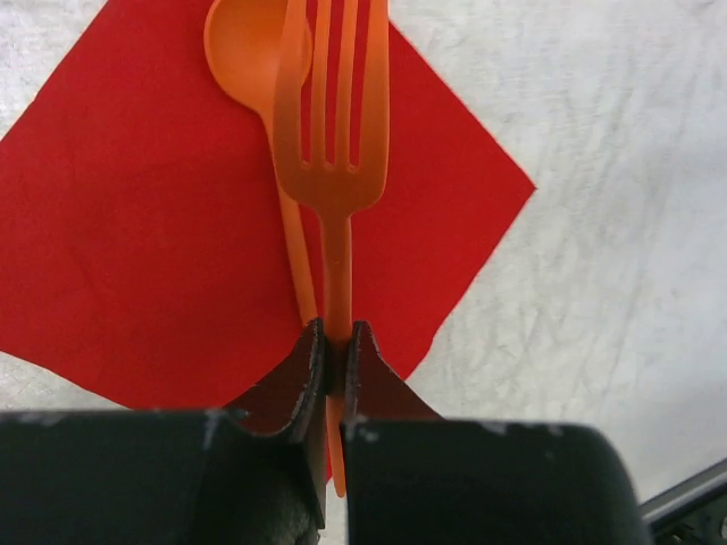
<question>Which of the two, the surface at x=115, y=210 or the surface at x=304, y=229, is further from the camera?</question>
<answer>surface at x=304, y=229</answer>
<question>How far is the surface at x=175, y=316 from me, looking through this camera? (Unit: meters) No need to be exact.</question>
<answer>0.19</answer>
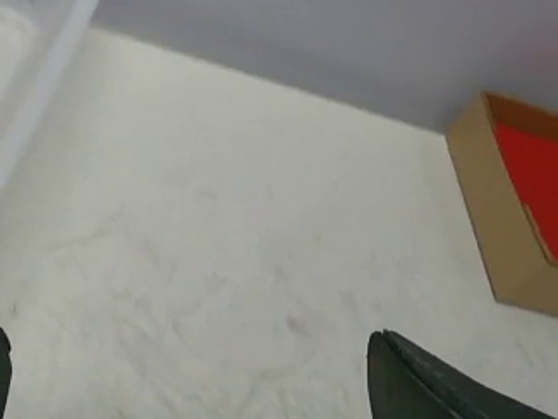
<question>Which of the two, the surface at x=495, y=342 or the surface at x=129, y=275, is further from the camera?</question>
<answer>surface at x=495, y=342</answer>
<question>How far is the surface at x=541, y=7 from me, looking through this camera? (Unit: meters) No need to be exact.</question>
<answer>0.64</answer>
